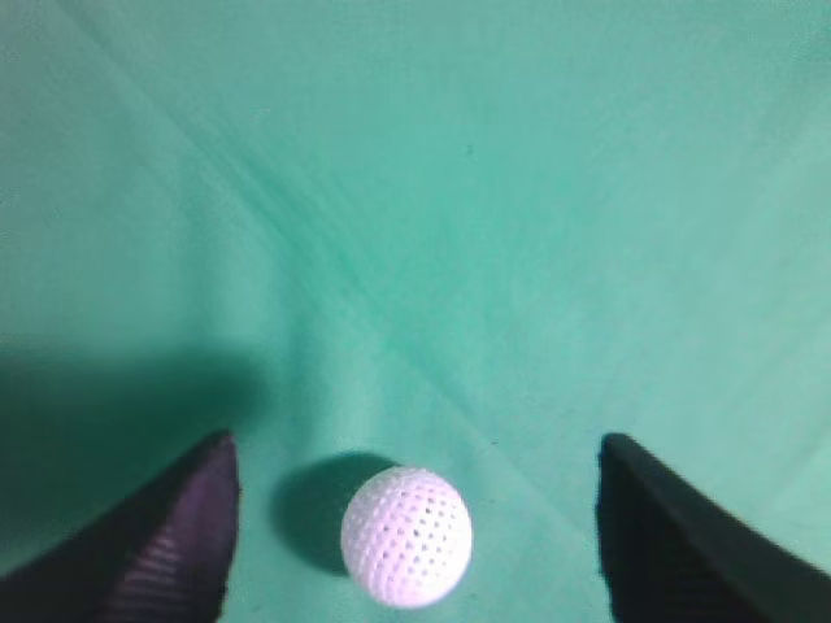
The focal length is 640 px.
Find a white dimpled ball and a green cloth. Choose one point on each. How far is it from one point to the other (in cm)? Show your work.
White dimpled ball: pixel (405, 531), depth ~ 19.9 cm
Green cloth: pixel (488, 234), depth ~ 24.4 cm
Offset in the image plane ~ 10.1 cm
Depth offset = 24.4 - 19.9 = 4.5 cm
Distance = sqrt(offset in the image plane**2 + depth offset**2) = sqrt(10.1**2 + 4.5**2) = 11.1 cm
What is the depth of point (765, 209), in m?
0.244
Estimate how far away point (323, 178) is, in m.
0.245
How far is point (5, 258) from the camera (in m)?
0.243
